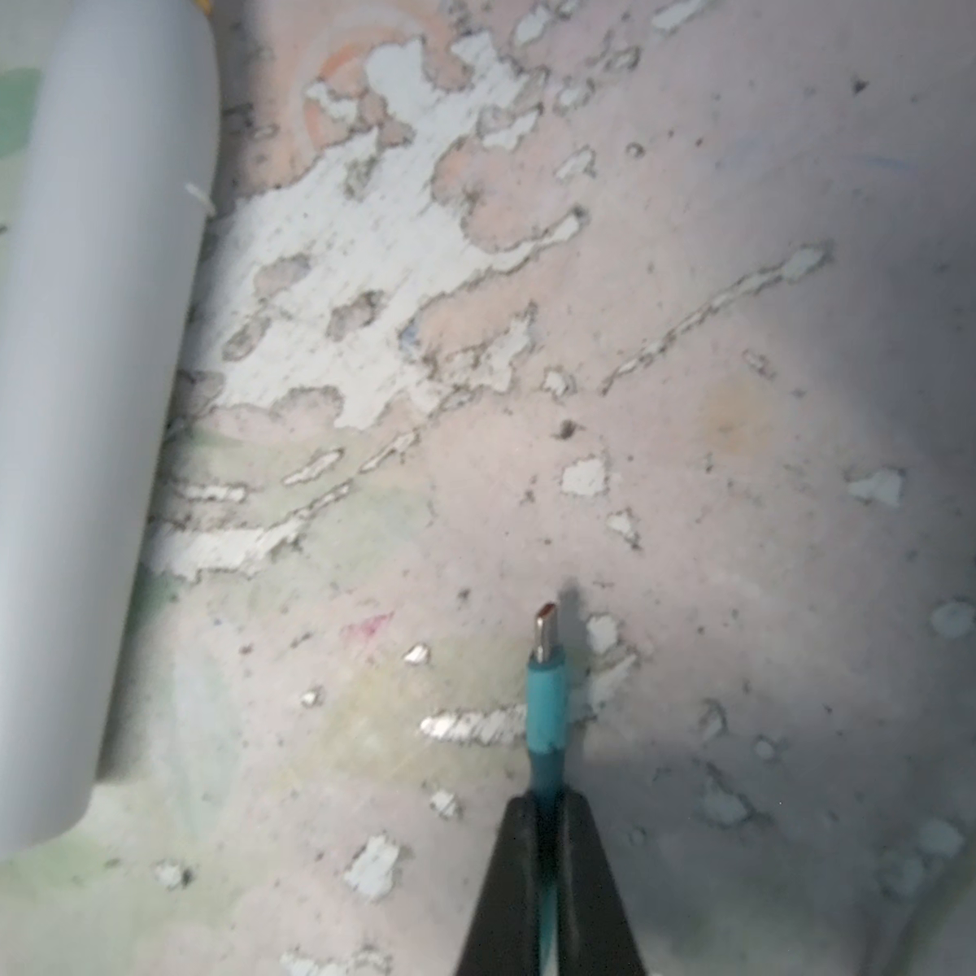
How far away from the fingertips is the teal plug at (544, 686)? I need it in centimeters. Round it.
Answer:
2
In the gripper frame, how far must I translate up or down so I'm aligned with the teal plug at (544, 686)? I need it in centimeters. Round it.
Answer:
up: 2
